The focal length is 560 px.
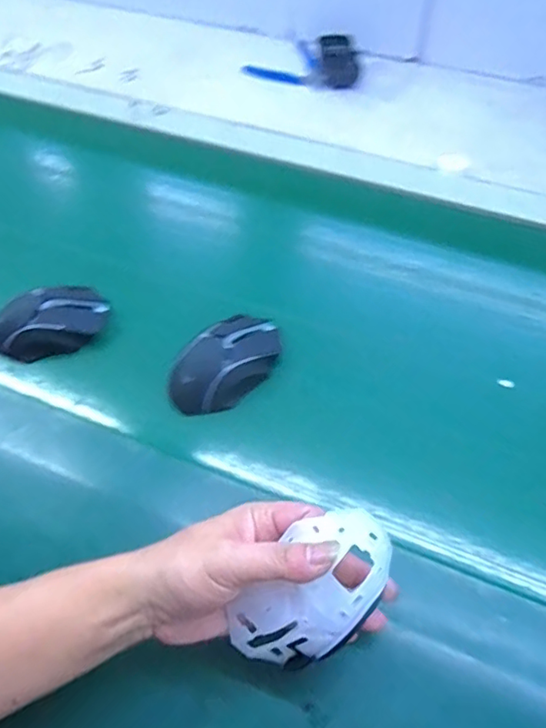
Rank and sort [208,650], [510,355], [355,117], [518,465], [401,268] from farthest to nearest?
[355,117], [401,268], [510,355], [518,465], [208,650]

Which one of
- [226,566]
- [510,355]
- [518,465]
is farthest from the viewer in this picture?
[510,355]

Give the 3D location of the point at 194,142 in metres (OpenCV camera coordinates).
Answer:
(-0.103, -0.289, 0.729)

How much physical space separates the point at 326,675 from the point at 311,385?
262 millimetres

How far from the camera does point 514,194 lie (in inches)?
25.98

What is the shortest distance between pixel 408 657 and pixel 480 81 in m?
0.737

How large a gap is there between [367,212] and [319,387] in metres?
0.213

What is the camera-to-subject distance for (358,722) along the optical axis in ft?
1.202

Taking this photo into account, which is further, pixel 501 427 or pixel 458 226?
pixel 458 226

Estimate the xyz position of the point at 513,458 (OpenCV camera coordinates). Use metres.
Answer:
(0.209, 0.082, 0.485)

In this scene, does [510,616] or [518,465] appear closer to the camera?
[510,616]

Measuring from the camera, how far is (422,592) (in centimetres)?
40.6

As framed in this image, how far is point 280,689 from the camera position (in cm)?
37.5

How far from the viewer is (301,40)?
849 mm

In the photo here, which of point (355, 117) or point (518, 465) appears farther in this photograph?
point (355, 117)

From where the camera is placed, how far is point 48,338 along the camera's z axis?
0.532 metres

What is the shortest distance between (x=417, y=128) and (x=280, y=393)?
16.32 inches

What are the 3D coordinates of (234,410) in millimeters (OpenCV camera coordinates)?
(-38, 46, 554)

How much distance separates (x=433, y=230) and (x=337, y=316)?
0.458ft

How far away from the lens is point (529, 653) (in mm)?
390

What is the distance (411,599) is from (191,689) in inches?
6.53

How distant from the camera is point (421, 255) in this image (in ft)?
1.956

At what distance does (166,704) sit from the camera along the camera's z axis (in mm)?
376
